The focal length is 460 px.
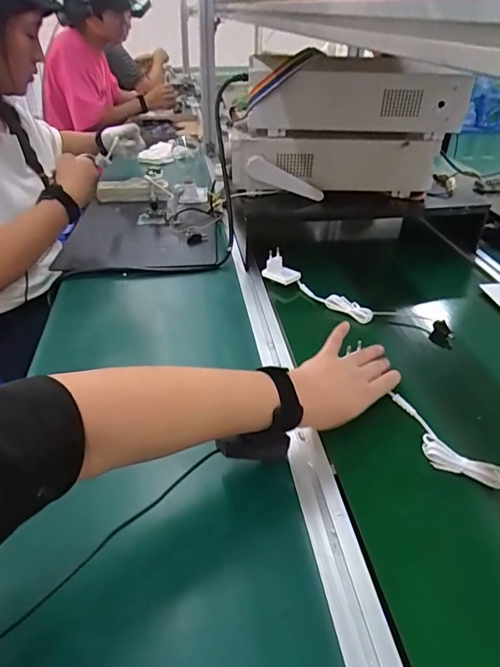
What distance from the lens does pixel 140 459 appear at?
0.374 m

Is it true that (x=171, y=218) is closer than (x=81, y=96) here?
Yes

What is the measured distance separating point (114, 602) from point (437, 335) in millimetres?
539

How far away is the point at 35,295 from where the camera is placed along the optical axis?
3.287 feet

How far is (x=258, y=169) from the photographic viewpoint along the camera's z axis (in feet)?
2.724

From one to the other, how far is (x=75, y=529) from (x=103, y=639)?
88mm

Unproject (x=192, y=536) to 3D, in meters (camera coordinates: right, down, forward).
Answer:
(-0.053, 0.185, 0.423)

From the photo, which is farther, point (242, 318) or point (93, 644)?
point (242, 318)

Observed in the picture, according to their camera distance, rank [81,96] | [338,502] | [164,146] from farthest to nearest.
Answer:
[81,96], [164,146], [338,502]

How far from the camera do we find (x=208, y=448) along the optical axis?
0.440m

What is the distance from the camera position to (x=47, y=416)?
30.3cm

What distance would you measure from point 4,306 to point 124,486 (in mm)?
749

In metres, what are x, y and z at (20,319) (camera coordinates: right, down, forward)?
(-0.499, -0.030, 1.009)

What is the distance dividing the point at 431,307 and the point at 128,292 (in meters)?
0.596

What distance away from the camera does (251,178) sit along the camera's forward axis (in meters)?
0.842

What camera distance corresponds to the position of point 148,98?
6.508ft

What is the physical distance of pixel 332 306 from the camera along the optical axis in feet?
2.382

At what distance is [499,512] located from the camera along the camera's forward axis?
0.449 metres

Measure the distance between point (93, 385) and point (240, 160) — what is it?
602 mm

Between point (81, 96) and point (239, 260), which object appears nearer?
point (239, 260)

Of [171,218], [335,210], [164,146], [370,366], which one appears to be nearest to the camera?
[370,366]

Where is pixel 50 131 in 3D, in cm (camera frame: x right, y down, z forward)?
(-56.3, -57.0, 130.8)

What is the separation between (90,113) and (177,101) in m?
0.414
